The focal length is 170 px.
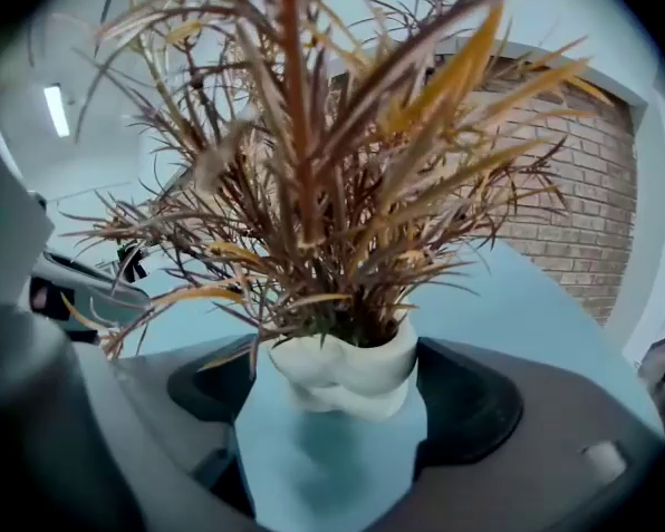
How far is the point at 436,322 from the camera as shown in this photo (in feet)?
0.567

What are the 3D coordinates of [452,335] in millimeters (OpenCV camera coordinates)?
(127, 75, 151)

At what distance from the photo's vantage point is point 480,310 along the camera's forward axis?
17.1 centimetres

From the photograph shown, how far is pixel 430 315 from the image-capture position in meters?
0.186

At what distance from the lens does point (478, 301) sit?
0.187 metres

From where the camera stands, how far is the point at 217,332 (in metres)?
0.195

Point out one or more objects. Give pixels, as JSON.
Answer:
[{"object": "plant", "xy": [340, 199]}]

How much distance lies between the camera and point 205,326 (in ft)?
0.684

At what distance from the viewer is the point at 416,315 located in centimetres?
19.1

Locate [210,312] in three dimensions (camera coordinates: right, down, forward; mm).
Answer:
(-201, 79, 239)

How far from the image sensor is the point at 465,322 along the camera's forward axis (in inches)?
6.33
